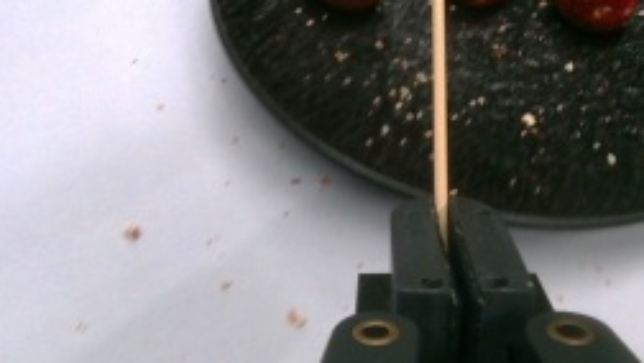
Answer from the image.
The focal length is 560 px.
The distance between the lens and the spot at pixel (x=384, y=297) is 8.7 centimeters.
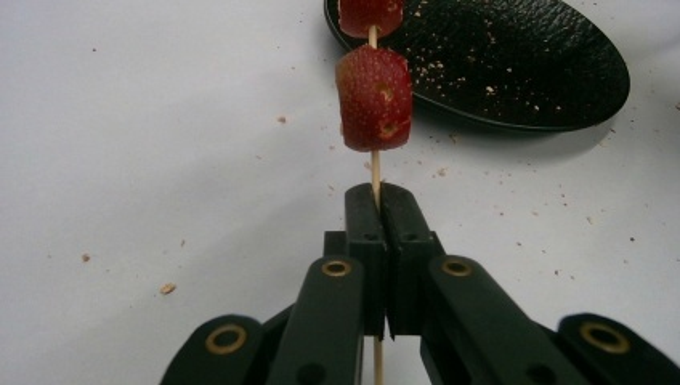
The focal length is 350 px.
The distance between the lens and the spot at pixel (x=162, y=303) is 12.6 centimeters.
